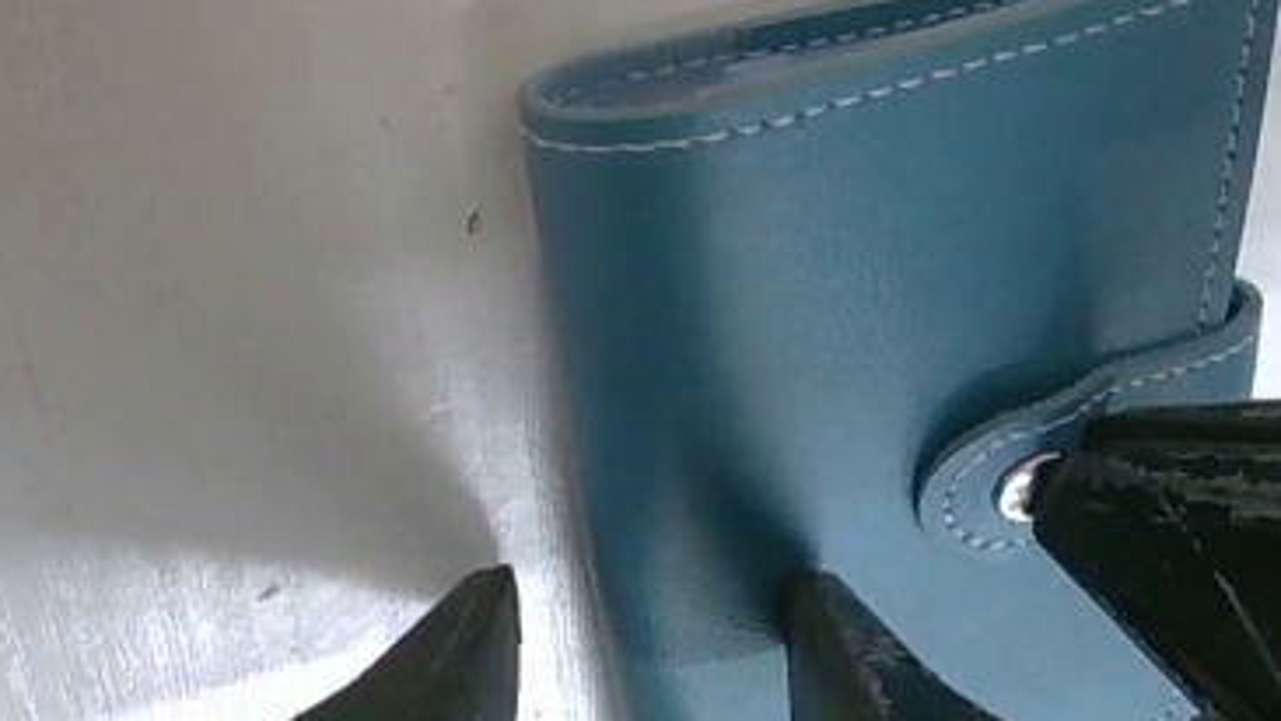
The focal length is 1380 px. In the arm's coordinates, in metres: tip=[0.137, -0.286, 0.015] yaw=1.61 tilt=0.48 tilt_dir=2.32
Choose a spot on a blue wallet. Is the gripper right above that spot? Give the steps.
Blue wallet: pixel (876, 243)
Going straight down, the gripper lands at: (649, 599)
Offset right in the picture ≈ 0.021 m
Offset up in the picture ≈ 0.040 m
Picture right, in the arm's axes = (cos(yaw), sin(yaw)) = (cos(1.61), sin(1.61)) = (-0.039, 0.999)
Picture up, in the arm's axes = (-sin(yaw), cos(yaw)) = (-0.999, -0.039)
Move = offset right × picture right + offset up × picture up = 0.021 × (-0.039, 0.999) + 0.040 × (-0.999, -0.039) = (-0.041, 0.019) m
Goal = tip + move = (0.137, -0.286) + (-0.041, 0.019) = (0.096, -0.267) m
Distance to move = √((-0.041)² + 0.019²) = 0.045 m
Lined up (within 0.02 m)? 0.045 ≥ 0.02, so no
